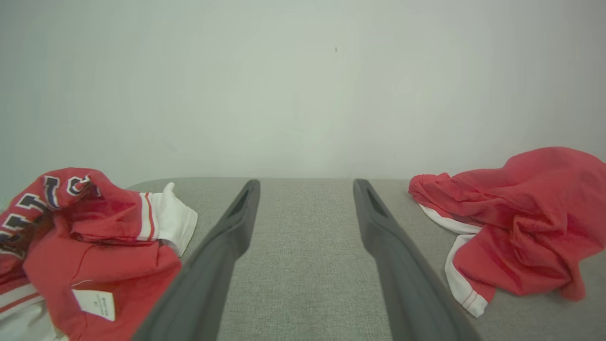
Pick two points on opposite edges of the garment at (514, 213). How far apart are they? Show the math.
True size ≈ 15.3 cm
Edges: (504, 164), (532, 293)
Size in pixels = √((532 − 504)² + (293 − 164)²) = 132 px
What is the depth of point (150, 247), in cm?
22.5
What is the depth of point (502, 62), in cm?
52.5
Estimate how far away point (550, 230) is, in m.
0.209
